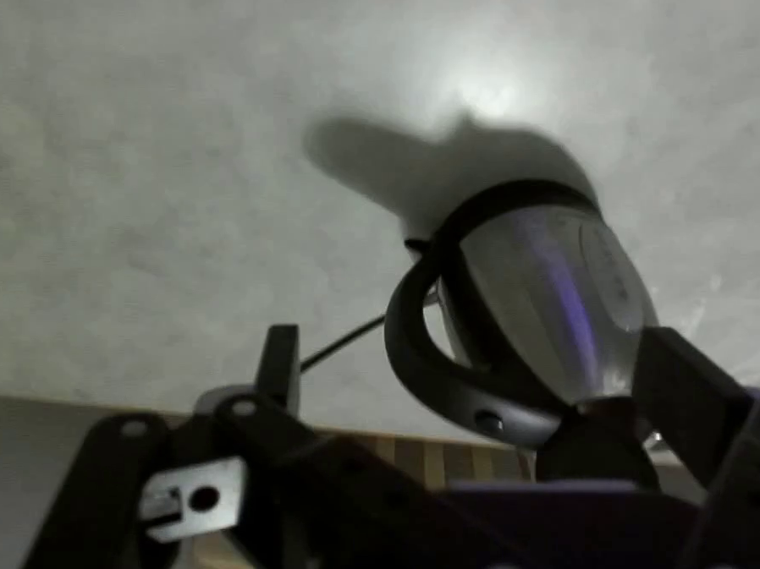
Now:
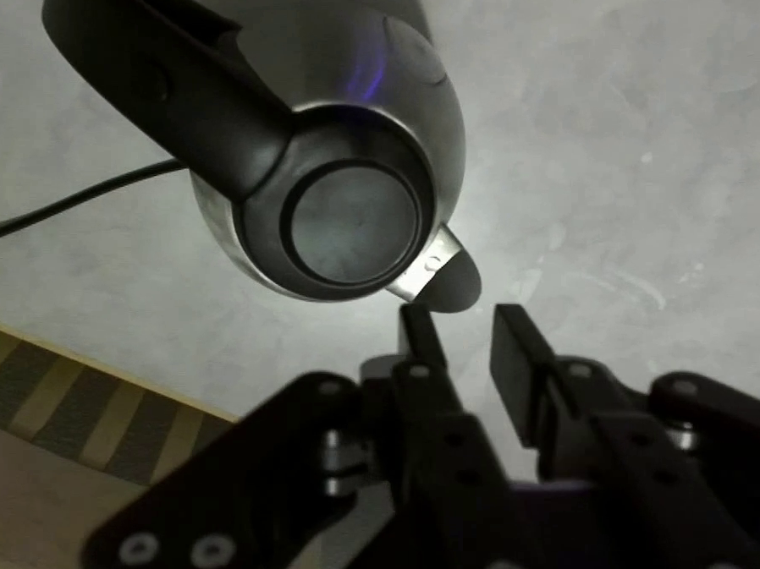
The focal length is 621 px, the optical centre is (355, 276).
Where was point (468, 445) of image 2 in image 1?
on the gripper
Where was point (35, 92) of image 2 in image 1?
[298, 291]
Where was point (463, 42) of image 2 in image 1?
[617, 178]
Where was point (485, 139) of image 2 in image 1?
[644, 234]
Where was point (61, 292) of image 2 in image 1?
[336, 398]
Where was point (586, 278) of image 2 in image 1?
[745, 302]
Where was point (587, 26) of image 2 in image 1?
[723, 140]
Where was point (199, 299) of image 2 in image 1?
hidden
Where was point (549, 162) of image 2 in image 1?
[702, 236]
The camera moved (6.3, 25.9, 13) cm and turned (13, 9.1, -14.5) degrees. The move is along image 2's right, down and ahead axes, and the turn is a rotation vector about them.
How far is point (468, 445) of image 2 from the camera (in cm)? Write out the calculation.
In image 1: it moves with the camera, so can't triangulate
Estimated depth ≈ 9.6 cm
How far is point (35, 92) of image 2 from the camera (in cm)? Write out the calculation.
In image 1: (298, 291)
Lens distortion: small
With the camera's turn undone = (298, 291) rotated by (-13, -9.1, 14.5) degrees = (173, 408)
Shift in y = 408 − 92 = 316 px
Pixels from centre = 408 − 276 = 132 px
Depth = (focal length × move down − pixels from centre × move ahead) ÷ shift = (621 × 25.9 − 132 × 13) ÷ 316 = (16083.9 − 1716) ÷ 316 = 14367.9 ÷ 316 = 45.5 cm
